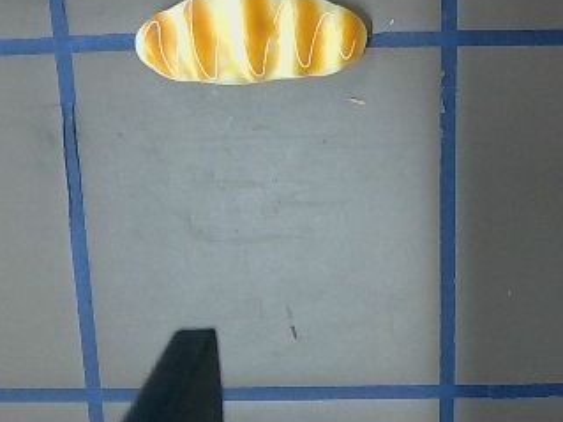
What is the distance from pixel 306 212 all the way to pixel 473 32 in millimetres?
154

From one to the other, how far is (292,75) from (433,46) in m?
0.088

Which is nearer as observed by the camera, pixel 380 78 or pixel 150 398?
pixel 150 398

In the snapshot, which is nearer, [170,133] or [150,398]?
[150,398]

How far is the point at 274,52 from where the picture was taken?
47.2 cm

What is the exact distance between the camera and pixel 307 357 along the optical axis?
557 millimetres

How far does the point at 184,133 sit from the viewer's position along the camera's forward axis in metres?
0.525

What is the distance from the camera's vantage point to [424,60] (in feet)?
1.604

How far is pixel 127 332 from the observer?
571 mm

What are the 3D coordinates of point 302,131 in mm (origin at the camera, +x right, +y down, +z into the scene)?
(13, -49, 513)

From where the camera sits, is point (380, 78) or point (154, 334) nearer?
point (380, 78)

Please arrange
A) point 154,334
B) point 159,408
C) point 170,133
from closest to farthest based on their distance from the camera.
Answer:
point 159,408, point 170,133, point 154,334

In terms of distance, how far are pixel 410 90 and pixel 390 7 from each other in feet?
0.169

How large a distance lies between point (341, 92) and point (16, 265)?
0.785 feet

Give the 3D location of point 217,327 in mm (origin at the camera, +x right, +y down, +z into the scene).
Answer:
(-40, 75, 560)

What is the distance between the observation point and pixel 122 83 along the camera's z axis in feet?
1.712

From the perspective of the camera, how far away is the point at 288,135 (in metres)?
0.515

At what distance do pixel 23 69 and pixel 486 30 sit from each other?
283 millimetres

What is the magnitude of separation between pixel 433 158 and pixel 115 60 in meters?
0.203

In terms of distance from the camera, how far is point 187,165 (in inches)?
20.90

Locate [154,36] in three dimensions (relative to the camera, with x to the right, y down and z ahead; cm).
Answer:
(-7.3, -10.1, 48.6)

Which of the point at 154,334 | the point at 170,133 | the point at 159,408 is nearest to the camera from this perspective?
the point at 159,408

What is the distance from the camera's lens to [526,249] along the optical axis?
0.514 metres
